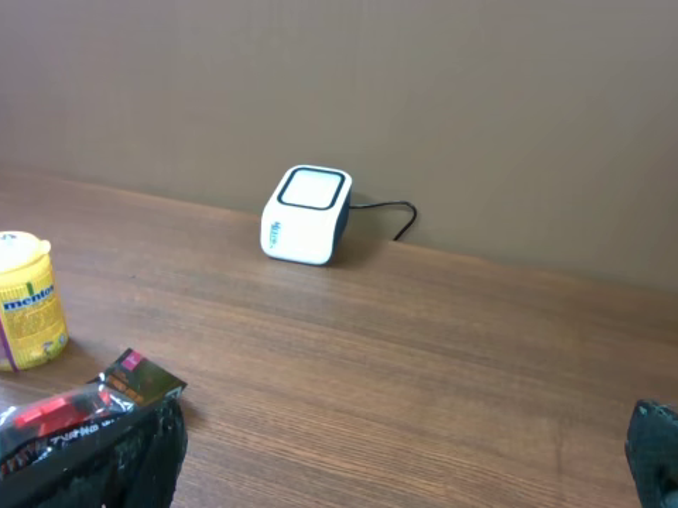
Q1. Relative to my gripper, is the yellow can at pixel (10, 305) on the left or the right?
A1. left

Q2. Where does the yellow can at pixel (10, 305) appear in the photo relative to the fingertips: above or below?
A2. above

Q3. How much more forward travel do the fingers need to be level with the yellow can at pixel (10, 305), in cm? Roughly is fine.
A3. 20

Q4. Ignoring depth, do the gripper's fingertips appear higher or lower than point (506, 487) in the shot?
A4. higher

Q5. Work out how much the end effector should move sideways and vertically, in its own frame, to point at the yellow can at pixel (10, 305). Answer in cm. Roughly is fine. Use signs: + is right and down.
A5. [-28, 10]

